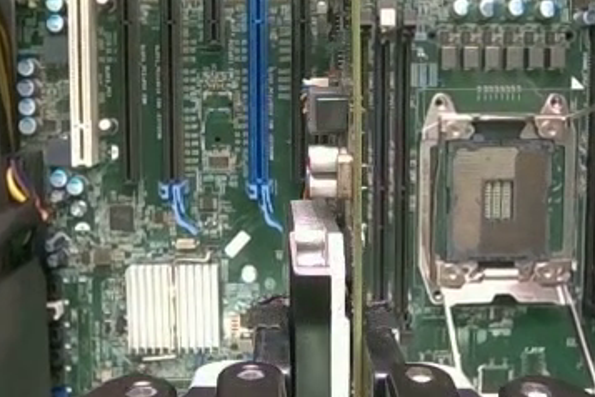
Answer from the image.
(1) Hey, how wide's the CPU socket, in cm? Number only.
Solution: 7.7
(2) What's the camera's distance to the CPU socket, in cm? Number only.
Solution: 31.9
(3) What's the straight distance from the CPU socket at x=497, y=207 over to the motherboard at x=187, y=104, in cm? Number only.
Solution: 15.8
